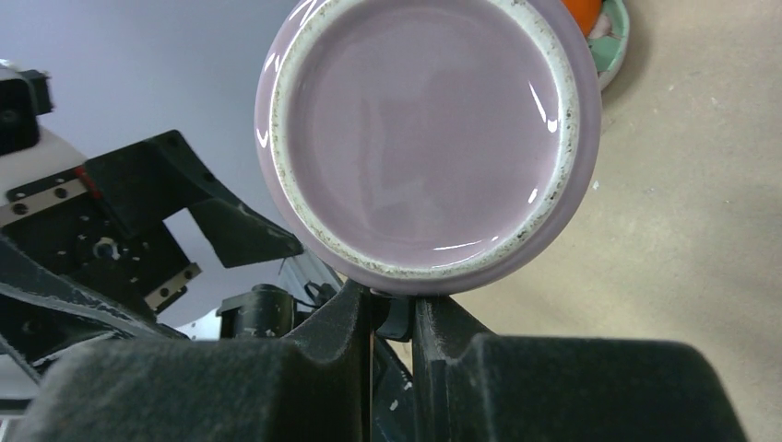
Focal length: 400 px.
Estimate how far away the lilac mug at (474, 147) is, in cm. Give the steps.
True size ≈ 7.8 cm
Endpoints: (257, 147), (597, 147)
Apparent size = 597 − 257 = 340 px
Distance = focal length × true size ÷ apparent size = 400 × 7.8 ÷ 340 = 9.2 cm
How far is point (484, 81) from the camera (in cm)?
8.8
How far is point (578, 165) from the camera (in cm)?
8.9
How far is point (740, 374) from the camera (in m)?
0.198
